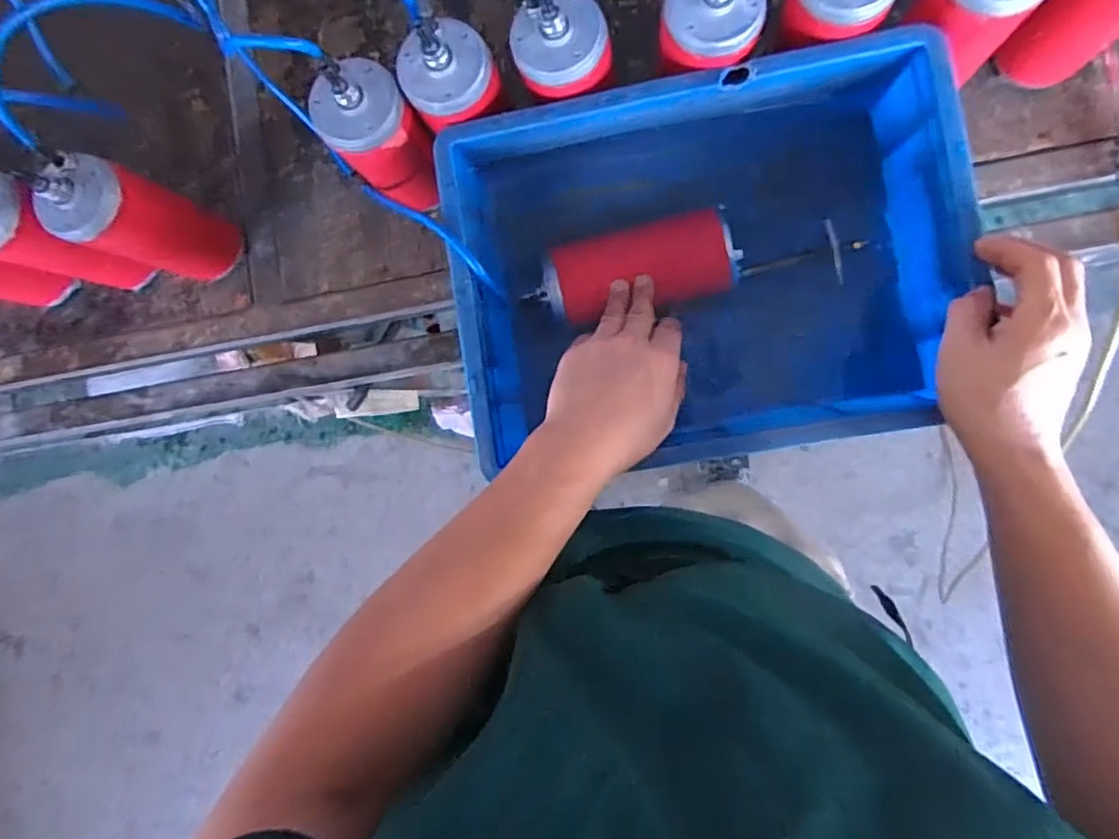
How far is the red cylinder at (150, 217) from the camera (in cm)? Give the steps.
Opposite edges: (32, 182), (243, 253)
Actual size: about 21.7 cm
Size in the image = sqrt((243 - 32)^2 + (253 - 182)^2) = 223 px
Focal length: about 600 px
Depth = focal length * actual size / size in the image = 600 * 21.7 / 223 = 58.4 cm
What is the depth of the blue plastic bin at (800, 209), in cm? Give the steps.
Opposite edges: (451, 294), (979, 212)
Actual size: about 46.5 cm
Size in the image = sqrt((979 - 451)^2 + (294 - 212)^2) = 534 px
Depth = focal length * actual size / size in the image = 600 * 46.5 / 534 = 52.2 cm
